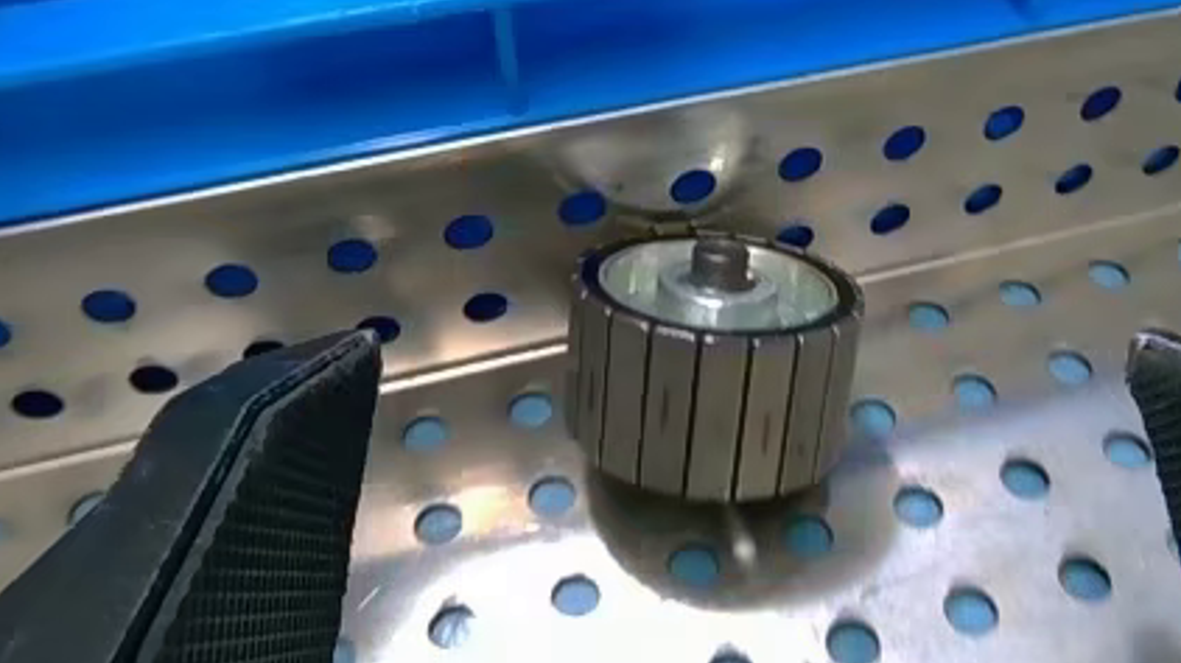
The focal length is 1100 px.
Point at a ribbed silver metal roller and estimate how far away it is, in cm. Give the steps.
Position in the image: (712, 345)
Endpoints: (569, 348), (849, 385)
Span in the image = √((849 - 569)² + (385 - 348)²) = 282 px
True span ≈ 3.3 cm
Depth = focal length · true span / span in the image = 1100 · 3.3 / 282 = 12.9 cm
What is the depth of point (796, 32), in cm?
13.9
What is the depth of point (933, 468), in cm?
14.3
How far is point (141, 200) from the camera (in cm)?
12.2
